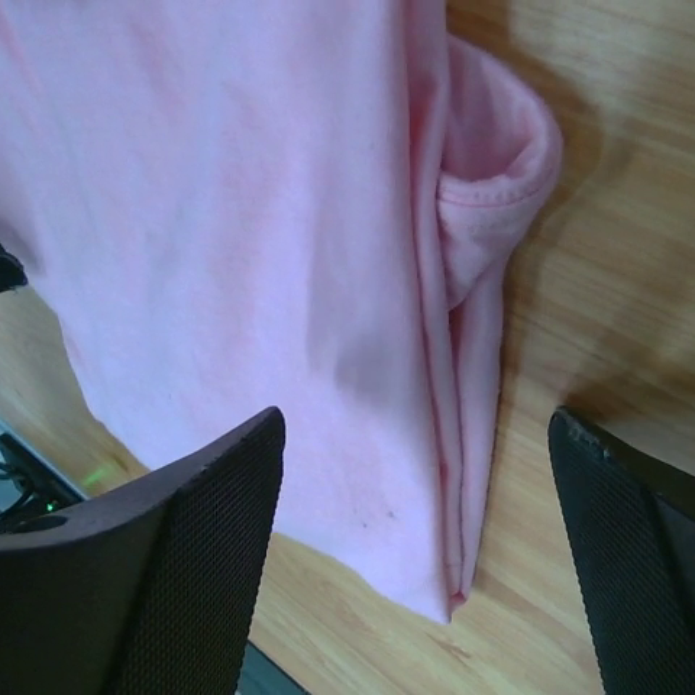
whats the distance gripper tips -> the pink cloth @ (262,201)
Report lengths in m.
0.069 m

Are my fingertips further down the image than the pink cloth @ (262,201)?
yes

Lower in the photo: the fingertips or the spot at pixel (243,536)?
the spot at pixel (243,536)

